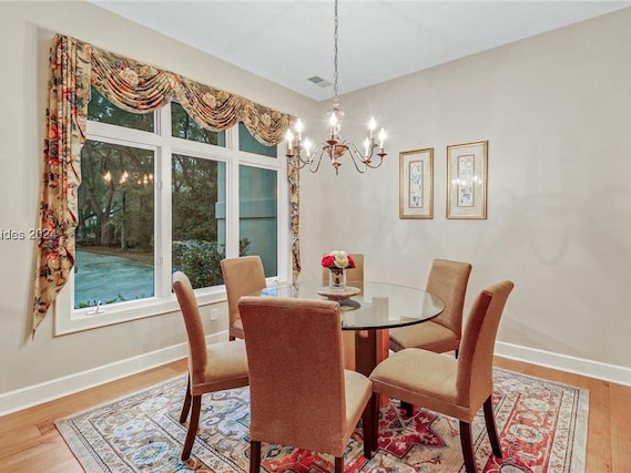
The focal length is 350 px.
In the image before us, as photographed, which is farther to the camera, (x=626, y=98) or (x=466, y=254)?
(x=466, y=254)

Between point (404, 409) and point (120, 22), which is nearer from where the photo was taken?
point (404, 409)

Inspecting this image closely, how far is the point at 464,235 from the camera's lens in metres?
3.50

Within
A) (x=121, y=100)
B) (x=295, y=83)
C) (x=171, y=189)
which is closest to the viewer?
(x=121, y=100)

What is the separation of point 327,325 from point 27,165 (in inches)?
97.2

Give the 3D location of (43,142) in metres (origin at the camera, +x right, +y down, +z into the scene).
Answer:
(-1.92, -0.67, 2.53)

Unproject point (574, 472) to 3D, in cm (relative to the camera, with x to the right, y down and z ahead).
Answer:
(133, 120, 174)

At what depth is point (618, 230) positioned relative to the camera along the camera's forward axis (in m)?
2.70

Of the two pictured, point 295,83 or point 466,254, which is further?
point 295,83

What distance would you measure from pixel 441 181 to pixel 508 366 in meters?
1.88

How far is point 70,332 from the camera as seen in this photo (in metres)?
2.70

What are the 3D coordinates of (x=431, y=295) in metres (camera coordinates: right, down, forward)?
(0.89, 0.45, 2.63)

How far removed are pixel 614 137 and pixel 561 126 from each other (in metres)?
0.39

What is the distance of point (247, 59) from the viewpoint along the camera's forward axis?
11.8 ft

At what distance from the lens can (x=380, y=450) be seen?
1931 millimetres

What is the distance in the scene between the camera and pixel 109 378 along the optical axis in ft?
9.47

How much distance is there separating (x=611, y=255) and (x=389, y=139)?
2.37m

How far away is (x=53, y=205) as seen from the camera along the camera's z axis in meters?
2.53

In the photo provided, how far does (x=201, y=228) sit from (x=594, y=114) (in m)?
3.67

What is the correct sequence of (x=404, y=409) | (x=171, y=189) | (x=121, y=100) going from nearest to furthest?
(x=404, y=409), (x=121, y=100), (x=171, y=189)

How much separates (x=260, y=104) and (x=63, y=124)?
6.38 ft

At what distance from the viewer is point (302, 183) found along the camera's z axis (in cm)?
454

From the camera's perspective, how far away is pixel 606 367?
2.77m
